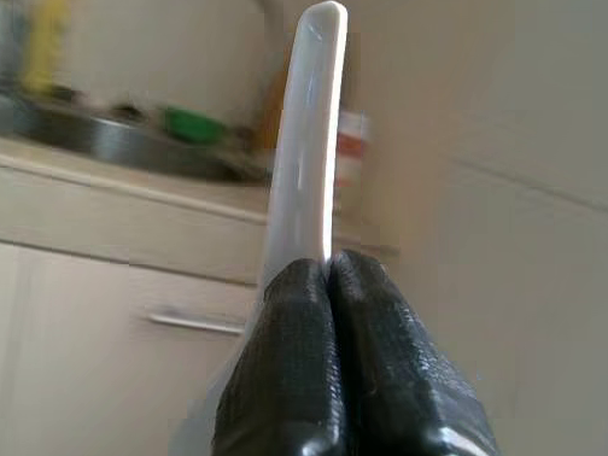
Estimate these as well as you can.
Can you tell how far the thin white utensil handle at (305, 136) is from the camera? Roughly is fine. 11 centimetres
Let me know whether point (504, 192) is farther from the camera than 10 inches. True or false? True
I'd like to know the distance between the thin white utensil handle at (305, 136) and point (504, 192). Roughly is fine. 40 centimetres
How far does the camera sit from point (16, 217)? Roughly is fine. 46 centimetres
